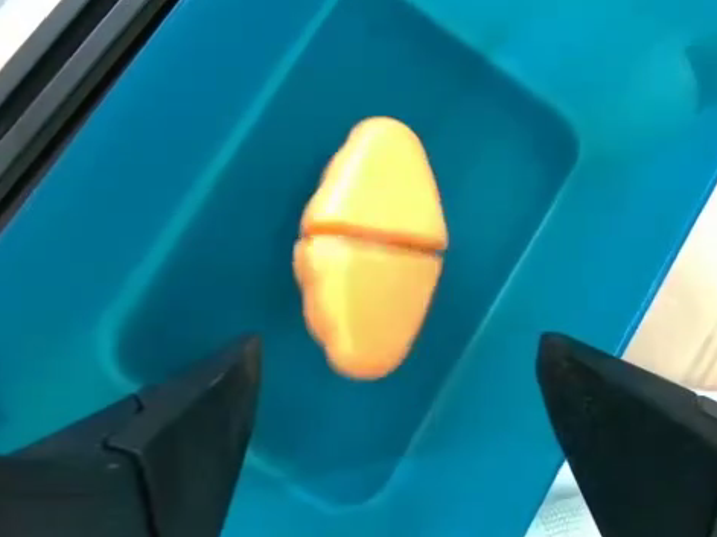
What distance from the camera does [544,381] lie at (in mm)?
104

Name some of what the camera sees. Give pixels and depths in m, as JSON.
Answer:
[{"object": "teal tupperware", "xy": [105, 300], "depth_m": 0.156}, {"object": "orange carrot", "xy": [370, 245], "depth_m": 0.135}]

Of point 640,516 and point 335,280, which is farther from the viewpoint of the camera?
point 335,280

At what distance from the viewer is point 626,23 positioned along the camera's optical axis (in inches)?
5.58

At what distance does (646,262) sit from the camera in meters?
0.12

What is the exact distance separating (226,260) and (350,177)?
0.06m

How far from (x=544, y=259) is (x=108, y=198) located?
137 millimetres

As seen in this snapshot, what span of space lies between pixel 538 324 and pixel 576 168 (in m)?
0.07

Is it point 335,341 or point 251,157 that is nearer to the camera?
point 335,341

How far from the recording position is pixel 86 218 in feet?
0.39

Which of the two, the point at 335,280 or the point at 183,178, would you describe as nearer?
the point at 335,280

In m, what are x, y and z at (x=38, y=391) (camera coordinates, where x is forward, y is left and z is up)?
(0.115, 0.075, -0.029)

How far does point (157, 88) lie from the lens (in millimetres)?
115

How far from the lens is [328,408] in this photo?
0.17 m

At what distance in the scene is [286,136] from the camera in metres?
0.17

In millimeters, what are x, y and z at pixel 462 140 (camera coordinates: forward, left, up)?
(181, -38, 47)

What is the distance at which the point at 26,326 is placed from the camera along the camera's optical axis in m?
0.11
